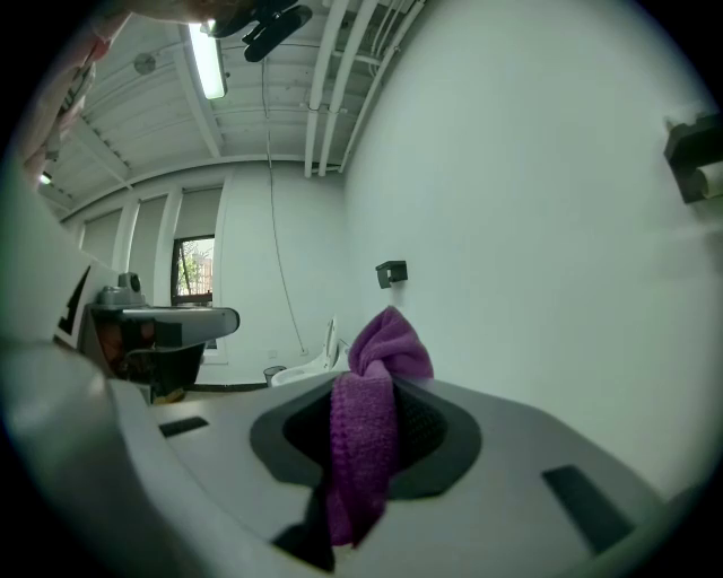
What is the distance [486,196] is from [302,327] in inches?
73.86

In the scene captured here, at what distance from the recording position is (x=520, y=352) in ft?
1.163

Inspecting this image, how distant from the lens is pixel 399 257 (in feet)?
3.087

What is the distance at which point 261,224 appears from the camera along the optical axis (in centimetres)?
173.0

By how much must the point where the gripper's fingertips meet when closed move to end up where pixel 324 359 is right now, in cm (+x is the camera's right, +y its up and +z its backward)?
(-33.5, -54.4, -119.4)

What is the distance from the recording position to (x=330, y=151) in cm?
185.6

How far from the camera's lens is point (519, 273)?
1.185ft

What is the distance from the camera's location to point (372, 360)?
0.356ft

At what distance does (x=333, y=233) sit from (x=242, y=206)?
1.181 meters

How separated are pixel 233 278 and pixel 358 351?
81.37 inches

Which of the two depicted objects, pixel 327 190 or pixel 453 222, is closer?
pixel 453 222

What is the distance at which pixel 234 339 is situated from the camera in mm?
1524

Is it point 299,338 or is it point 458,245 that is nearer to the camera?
point 458,245

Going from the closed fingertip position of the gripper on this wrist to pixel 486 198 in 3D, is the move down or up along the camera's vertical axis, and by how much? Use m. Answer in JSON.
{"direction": "up", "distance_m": 0.322}

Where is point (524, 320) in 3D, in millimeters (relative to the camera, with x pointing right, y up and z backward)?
(415, -89, -349)

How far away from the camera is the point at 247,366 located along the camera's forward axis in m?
1.539

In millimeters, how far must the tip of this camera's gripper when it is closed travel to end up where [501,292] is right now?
501

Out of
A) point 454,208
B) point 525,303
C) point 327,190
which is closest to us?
point 525,303

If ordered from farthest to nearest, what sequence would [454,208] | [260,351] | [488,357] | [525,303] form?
[260,351] → [454,208] → [488,357] → [525,303]

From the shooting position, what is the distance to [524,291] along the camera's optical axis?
34.9cm

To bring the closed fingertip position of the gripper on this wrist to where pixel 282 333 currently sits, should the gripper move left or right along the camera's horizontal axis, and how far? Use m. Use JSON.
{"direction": "left", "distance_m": 0.902}

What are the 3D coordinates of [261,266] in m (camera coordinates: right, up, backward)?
(-1.159, 0.212, -1.697)

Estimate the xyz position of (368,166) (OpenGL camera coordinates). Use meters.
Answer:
(0.016, 0.993, -1.242)

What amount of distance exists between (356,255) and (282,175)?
1.505 meters

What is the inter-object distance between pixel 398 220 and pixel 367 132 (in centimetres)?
105.7

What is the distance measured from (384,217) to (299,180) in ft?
5.209

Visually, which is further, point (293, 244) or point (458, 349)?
point (293, 244)
